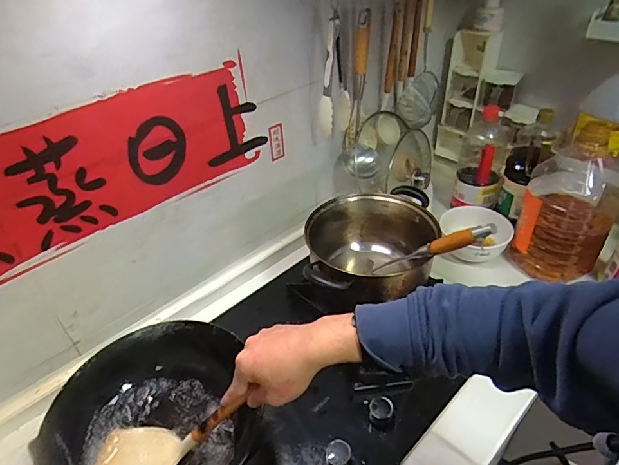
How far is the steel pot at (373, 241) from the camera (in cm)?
82.5
